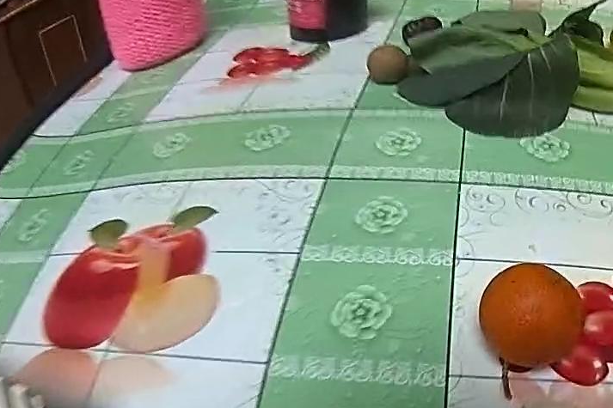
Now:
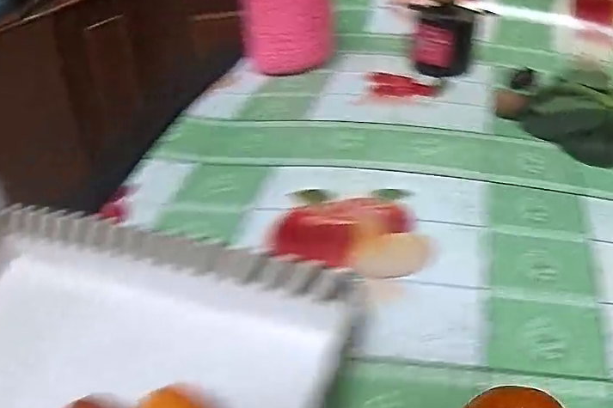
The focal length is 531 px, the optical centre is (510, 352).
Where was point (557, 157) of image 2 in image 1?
[439, 129]
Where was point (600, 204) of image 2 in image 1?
[488, 194]
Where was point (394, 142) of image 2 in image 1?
[226, 137]
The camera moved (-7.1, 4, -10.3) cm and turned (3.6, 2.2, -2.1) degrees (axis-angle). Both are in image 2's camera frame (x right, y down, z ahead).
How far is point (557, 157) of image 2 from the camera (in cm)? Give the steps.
Same point in image 1: (439, 129)
Lens distortion: too large to triangulate
Depth ≈ 34.6 cm
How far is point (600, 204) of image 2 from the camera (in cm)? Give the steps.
Same point in image 1: (488, 194)
Lens distortion: small
With the camera's turn undone = (488, 194) rotated by (-3.6, -2.2, 2.1) degrees = (473, 228)
Parallax in x = 473 - 600 = -127 px
Pixels from centre = 473 - 510 = -37 px
Depth = (focal length · move right - pixels from centre · move ahead) / parallax = (531 · (-7.1) - (-37) · (-10.3)) / (-127) = (-3770.1 - 381.1) / (-127) = -4151.2 / (-127) = 32.7 cm
